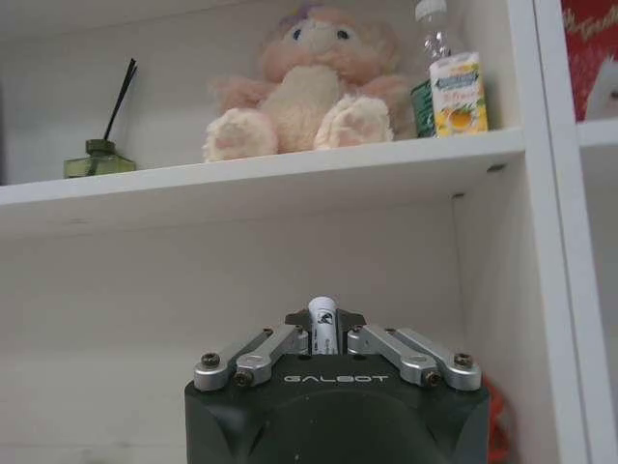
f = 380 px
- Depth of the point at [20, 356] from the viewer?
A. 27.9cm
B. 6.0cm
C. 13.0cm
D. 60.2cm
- D
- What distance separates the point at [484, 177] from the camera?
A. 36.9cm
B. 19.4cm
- A
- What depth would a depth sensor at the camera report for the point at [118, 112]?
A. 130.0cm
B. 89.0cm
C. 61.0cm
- C
